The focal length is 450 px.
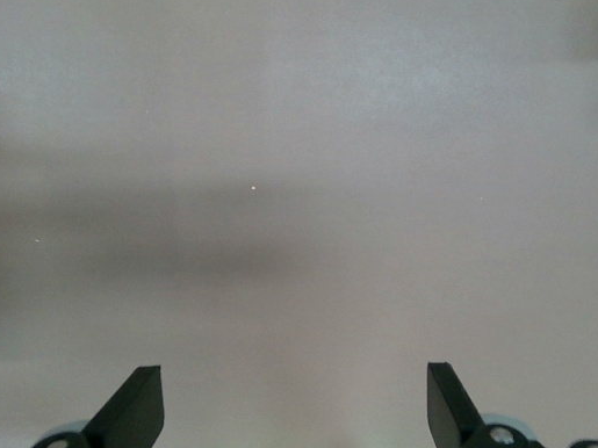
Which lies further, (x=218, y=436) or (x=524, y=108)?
(x=218, y=436)

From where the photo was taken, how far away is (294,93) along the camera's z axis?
584mm

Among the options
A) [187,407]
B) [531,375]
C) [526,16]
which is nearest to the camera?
[526,16]

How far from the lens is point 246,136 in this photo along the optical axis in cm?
60.1

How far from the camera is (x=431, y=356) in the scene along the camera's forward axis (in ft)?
2.157

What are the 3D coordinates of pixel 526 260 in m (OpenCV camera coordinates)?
(0.320, 0.052, 0.614)

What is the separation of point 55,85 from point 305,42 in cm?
33.5

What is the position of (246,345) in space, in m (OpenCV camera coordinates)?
(-0.076, 0.178, 0.672)

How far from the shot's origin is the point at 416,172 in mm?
597

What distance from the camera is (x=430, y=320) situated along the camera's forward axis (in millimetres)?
645

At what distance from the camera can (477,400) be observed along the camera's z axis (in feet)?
2.196

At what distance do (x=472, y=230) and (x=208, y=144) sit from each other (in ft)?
1.242

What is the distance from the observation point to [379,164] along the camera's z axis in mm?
598

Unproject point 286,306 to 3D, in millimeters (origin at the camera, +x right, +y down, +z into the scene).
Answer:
(-18, 119, 654)

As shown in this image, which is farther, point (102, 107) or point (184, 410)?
point (184, 410)

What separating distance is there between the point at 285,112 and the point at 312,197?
0.121 meters

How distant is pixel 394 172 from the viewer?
0.599 m

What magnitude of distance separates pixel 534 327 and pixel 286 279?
0.368 meters

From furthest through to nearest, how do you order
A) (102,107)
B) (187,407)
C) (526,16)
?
(187,407) → (102,107) → (526,16)

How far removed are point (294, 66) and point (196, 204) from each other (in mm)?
228

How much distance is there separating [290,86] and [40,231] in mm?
407

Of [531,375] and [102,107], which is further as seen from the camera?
[531,375]

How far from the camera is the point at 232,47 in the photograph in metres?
0.575
